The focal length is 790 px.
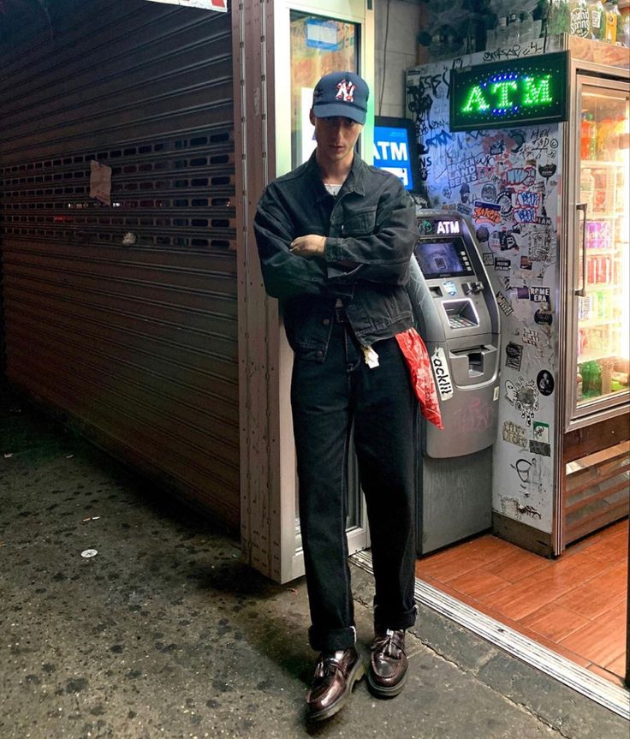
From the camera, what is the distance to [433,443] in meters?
3.99

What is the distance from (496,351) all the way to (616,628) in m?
1.44

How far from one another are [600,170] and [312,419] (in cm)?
261

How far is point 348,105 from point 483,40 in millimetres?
1861

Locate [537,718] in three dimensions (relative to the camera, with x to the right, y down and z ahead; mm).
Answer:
(758, 1193, 2684)

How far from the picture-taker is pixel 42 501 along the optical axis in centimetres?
463

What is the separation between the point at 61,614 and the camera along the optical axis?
11.0 feet

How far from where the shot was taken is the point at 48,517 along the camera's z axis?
4.40 m

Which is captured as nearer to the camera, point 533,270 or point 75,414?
point 533,270

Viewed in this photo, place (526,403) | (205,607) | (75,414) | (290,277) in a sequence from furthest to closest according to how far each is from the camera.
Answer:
(75,414) > (526,403) > (205,607) > (290,277)

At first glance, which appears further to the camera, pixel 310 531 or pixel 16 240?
pixel 16 240

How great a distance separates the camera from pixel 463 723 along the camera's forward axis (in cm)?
267

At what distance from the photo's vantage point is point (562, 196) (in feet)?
12.4

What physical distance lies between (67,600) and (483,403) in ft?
7.34

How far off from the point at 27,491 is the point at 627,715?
11.6 feet

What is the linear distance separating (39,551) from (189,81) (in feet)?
8.12

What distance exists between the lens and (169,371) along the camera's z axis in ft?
14.6

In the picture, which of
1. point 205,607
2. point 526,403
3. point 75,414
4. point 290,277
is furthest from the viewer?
point 75,414

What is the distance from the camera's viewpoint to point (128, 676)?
9.53 ft

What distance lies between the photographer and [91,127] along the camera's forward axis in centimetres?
504

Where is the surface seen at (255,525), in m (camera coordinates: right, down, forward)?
(-0.28, 0.73, 3.68)

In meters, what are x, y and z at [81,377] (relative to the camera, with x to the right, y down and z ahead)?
(-1.67, 0.06, 5.62)
